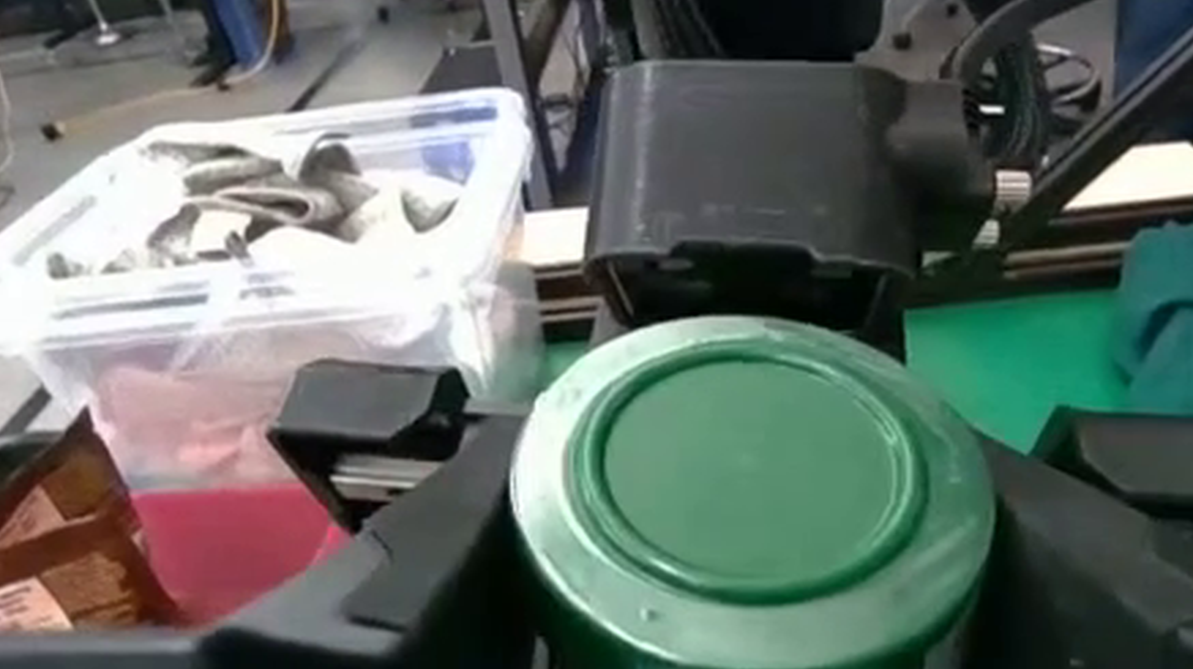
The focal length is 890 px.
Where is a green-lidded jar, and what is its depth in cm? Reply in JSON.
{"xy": [752, 484], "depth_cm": 8.0}
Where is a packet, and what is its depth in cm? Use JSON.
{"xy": [61, 582], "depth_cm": 34.2}
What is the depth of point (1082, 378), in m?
0.526
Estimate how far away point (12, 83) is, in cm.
504.8
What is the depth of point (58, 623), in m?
0.351
